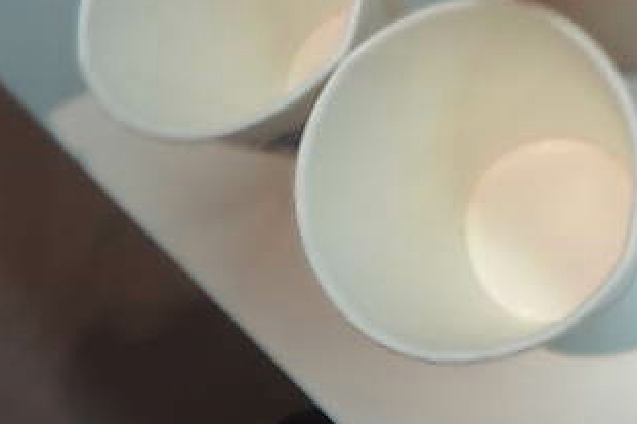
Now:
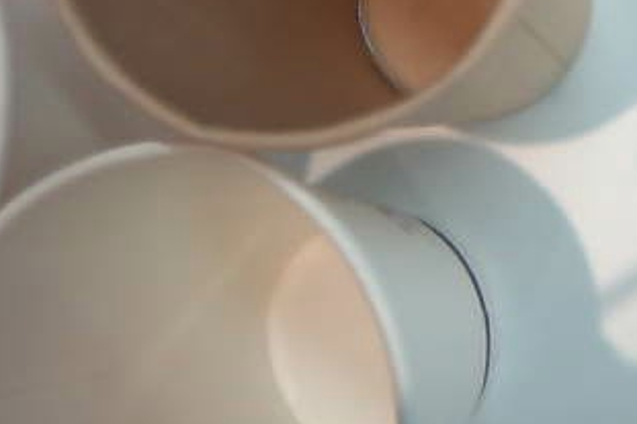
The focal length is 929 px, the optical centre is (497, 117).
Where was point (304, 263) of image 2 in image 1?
[493, 172]
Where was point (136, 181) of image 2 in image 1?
[442, 36]
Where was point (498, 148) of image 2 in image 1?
out of view
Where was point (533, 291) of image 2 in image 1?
out of view
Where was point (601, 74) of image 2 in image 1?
out of view
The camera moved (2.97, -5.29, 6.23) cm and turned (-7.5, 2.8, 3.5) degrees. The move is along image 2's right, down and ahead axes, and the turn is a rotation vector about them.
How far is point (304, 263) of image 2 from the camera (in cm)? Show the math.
Same point in image 1: (493, 172)
Lens distortion: small
With the camera's turn undone = (493, 172) rotated by (7.5, -2.8, -3.5) degrees = (447, 52)
Disparity in y = 52 - 263 = -211 px
Pixels from centre = 52 - 117 = -65 px
Depth = (focal length * move down - pixels from centre * move ahead) / disparity = (929 * (-5.29) - (-65) * 6.23) / (-211) = (-4914.41 - (-404.95)) / (-211) = -4509.46 / (-211) = 21.4 cm
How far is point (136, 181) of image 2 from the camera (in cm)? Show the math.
Same point in image 1: (442, 36)
Lens distortion: small
With the camera's turn undone = (442, 36) rotated by (7.5, -2.8, -3.5) degrees = (386, -84)
Disparity in y = -84 - 181 = -265 px
Pixels from centre = -84 - 117 = -201 px
Depth = (focal length * move down - pixels from centre * move ahead) / disparity = (929 * (-5.29) - (-201) * 6.23) / (-265) = (-4914.41 - (-1252.23)) / (-265) = -3662.18 / (-265) = 13.8 cm
